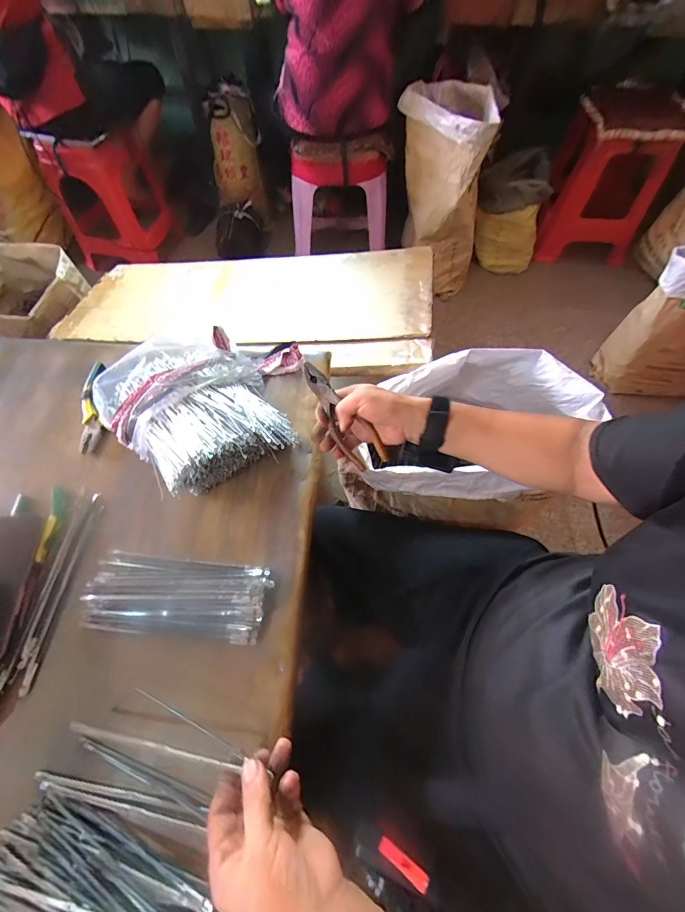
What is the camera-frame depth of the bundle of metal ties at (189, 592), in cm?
40.1
